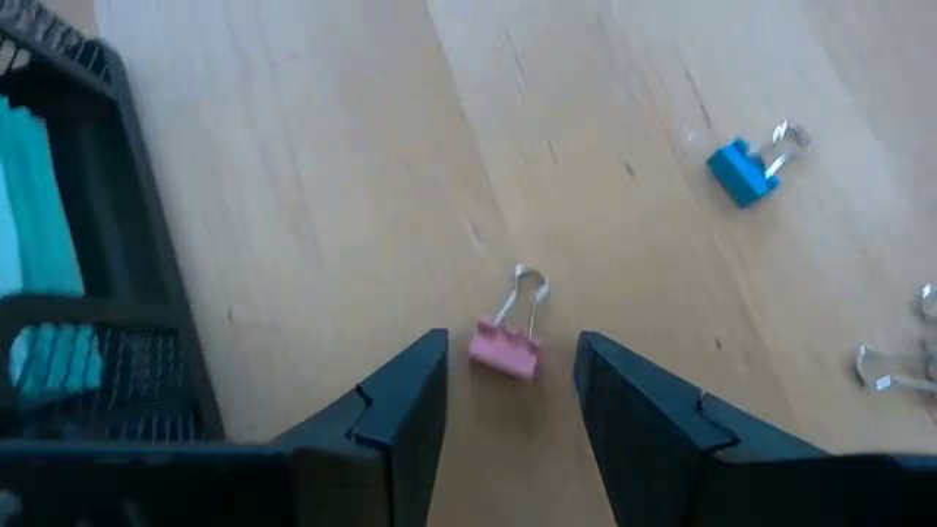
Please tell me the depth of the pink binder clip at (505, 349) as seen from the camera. 11.2 centimeters
